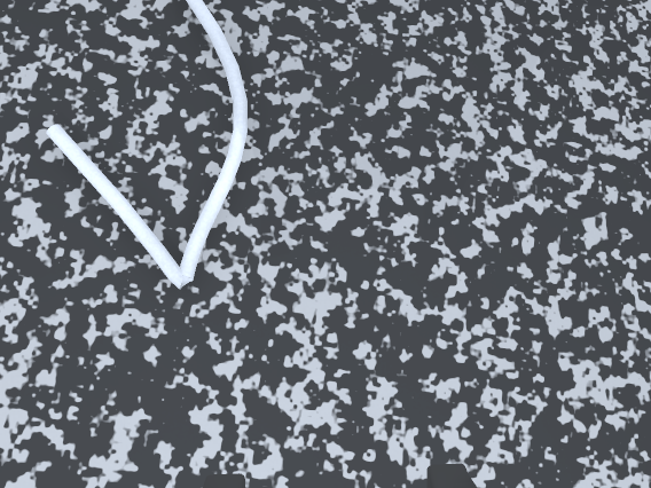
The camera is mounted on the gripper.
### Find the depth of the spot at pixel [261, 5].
22.9 cm.

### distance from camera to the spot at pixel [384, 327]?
20.0 cm.

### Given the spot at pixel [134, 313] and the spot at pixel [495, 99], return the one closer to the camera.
The spot at pixel [134, 313].

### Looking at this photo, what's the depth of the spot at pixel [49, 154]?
20.5 cm.

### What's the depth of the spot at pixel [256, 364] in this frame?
19.2 cm.

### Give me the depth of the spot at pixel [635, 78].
23.8 cm.

